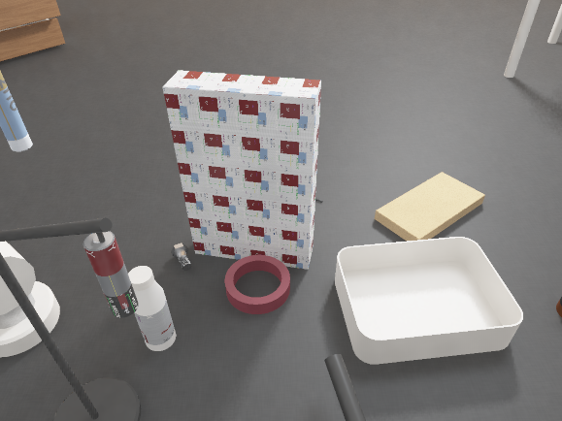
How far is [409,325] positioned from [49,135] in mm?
948

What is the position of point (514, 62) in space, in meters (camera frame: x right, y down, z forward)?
(0.679, -0.430, 1.275)

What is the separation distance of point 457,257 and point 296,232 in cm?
27.7

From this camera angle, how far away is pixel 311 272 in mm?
720

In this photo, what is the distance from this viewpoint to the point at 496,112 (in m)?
1.140

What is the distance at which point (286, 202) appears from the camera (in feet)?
2.102

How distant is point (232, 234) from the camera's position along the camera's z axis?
706 millimetres

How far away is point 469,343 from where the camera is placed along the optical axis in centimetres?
58.4

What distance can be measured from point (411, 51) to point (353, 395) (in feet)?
4.209

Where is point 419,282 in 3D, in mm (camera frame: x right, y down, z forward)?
(222, 116, 696)

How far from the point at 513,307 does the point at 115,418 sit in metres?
0.541

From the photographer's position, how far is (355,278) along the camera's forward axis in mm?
704

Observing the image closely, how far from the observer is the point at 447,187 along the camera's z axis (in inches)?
33.73

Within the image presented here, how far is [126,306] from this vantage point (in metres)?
0.290

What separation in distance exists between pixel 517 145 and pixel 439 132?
175mm

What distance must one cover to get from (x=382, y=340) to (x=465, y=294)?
0.202 meters

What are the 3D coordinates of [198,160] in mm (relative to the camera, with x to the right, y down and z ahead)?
(-118, -72, 624)

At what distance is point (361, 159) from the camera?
3.203 ft
